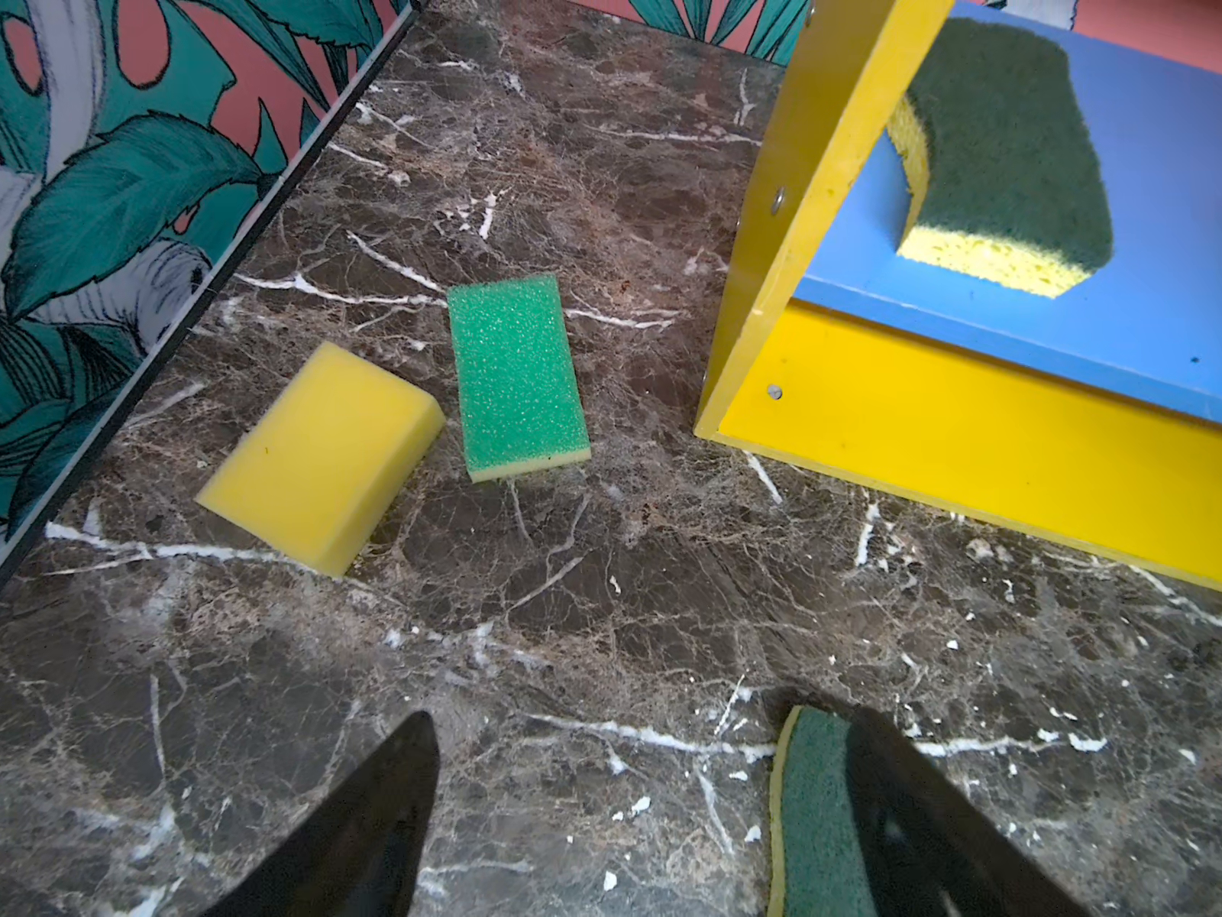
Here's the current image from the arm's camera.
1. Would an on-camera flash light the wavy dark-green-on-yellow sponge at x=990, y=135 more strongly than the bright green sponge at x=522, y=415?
yes
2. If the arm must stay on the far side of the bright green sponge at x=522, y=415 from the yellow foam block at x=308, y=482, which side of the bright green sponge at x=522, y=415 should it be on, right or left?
right
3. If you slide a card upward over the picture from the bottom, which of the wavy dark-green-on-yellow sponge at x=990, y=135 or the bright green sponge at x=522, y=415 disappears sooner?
the bright green sponge
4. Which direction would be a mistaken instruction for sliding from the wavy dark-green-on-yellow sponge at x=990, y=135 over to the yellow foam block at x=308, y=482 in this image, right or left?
right
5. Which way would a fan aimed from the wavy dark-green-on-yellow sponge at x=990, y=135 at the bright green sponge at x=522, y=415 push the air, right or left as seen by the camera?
left
